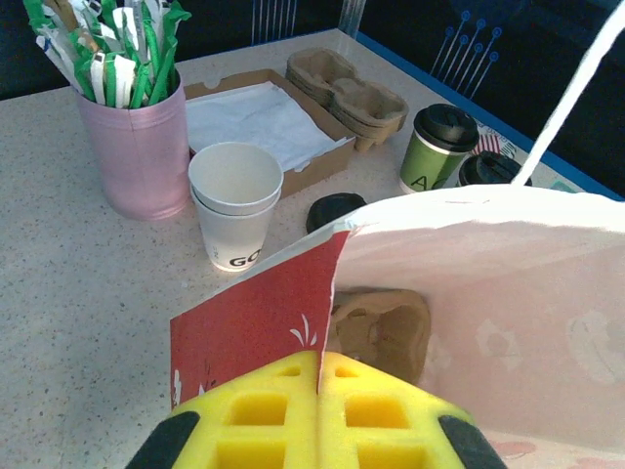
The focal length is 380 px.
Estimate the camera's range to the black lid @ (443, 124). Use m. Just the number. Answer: 0.483
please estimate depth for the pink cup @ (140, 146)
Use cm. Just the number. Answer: 37.6
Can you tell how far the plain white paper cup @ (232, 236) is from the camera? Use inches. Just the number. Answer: 14.7
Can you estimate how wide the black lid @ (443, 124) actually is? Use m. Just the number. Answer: 0.086
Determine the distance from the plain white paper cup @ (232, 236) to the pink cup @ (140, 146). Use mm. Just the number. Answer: 130
